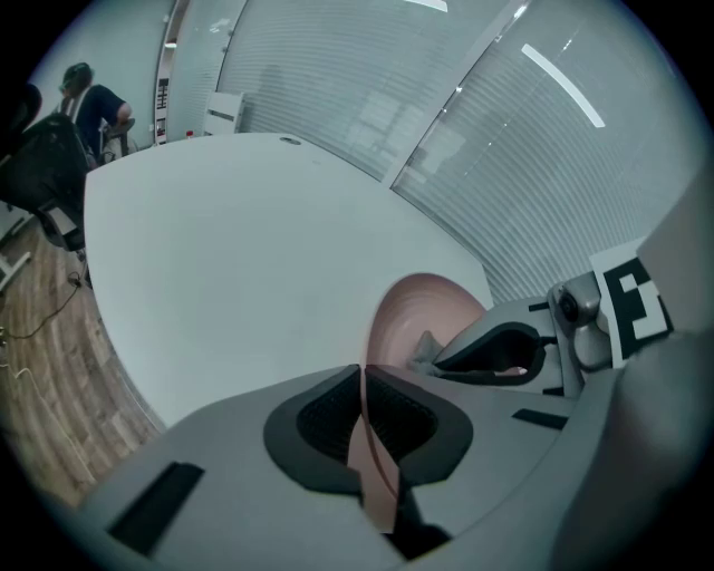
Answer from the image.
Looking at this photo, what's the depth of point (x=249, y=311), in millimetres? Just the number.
110

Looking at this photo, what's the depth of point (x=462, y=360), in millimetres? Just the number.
114

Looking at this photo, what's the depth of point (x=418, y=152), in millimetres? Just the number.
383

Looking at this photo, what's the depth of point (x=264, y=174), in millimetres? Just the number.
225

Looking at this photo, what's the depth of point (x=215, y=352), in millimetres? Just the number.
84

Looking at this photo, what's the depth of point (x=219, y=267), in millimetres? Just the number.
116

